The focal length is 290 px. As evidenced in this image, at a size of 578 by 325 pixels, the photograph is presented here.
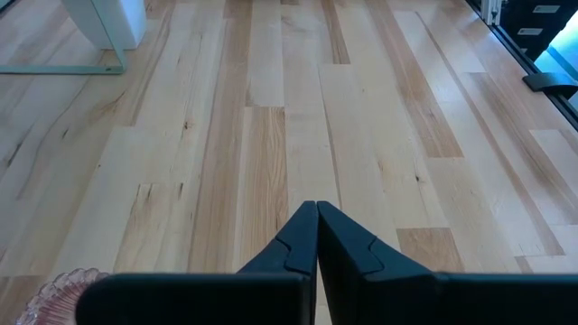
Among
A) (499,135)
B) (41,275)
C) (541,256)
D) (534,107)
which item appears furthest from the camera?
(534,107)

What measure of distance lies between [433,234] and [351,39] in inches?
11.70

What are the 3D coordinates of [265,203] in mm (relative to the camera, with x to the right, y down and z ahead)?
(-23, 33, 255)

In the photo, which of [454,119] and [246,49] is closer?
[454,119]

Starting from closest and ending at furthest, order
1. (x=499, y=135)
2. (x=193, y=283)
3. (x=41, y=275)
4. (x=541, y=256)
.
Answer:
(x=193, y=283) → (x=41, y=275) → (x=541, y=256) → (x=499, y=135)

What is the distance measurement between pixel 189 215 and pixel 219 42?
26.3 cm

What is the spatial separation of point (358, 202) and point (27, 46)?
46.5cm

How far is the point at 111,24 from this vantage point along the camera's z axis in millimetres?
342

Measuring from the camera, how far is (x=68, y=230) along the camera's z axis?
0.770ft

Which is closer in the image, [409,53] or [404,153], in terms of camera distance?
[404,153]

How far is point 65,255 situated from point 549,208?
40.9 centimetres

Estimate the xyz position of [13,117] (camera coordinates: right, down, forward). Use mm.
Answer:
(-292, -50, 306)

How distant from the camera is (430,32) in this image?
0.438 m

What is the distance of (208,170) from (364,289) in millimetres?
238

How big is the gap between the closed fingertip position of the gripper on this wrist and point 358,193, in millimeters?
163

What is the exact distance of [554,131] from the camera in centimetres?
31.9

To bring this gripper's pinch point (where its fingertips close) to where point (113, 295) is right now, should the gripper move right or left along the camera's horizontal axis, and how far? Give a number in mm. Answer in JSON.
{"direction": "left", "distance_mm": 32}

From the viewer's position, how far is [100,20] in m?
0.314

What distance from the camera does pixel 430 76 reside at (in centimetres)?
37.2

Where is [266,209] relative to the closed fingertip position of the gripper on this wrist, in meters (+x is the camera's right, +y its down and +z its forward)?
(-0.031, 0.019, 0.142)

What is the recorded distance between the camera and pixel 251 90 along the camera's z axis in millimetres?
344

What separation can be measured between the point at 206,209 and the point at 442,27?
1.447 ft

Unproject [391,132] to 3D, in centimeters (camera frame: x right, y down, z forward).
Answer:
(10.7, -3.5, 31.1)

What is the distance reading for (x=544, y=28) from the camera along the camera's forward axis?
56.6cm

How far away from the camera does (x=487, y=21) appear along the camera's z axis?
45.6 centimetres

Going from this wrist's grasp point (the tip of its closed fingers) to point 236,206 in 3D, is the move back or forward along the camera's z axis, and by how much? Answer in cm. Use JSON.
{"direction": "forward", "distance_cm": 14.4}

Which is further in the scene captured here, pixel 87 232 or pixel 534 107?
pixel 534 107
